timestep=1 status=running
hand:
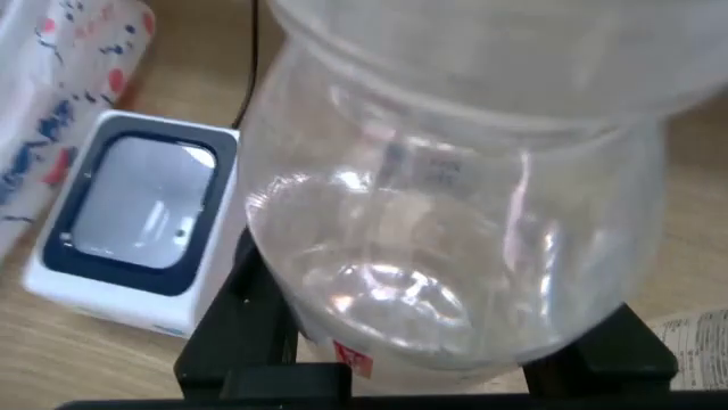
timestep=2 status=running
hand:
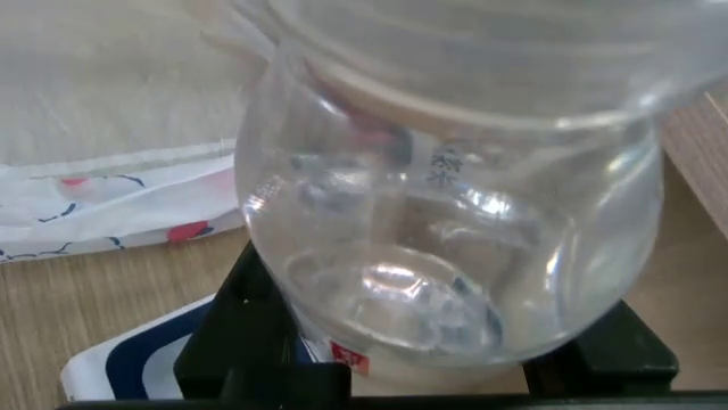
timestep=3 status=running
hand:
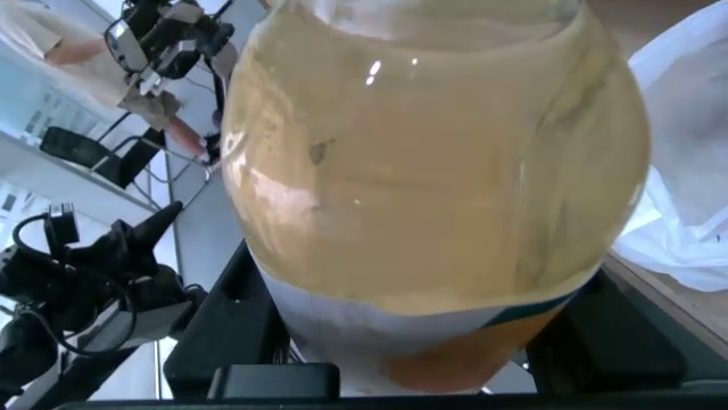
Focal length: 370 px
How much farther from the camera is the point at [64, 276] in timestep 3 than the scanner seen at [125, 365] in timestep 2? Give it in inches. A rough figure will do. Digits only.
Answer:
8
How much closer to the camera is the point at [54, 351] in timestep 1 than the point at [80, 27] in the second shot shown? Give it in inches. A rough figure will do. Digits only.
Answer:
3
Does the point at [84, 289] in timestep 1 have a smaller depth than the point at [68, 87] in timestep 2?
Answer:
yes
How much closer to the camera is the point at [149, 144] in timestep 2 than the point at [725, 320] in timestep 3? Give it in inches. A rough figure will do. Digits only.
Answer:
2
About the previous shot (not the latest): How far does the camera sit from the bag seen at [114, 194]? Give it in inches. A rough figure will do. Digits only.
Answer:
8
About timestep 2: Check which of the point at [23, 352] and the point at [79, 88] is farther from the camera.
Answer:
point at [79, 88]
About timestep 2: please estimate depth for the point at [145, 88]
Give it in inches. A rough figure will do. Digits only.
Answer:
12
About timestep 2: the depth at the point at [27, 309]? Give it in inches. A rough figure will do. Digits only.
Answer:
8
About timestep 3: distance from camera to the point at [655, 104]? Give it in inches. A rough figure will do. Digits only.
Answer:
14
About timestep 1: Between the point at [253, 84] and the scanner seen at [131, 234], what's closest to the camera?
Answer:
scanner seen at [131, 234]
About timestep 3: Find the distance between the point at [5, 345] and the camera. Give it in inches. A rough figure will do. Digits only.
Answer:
14
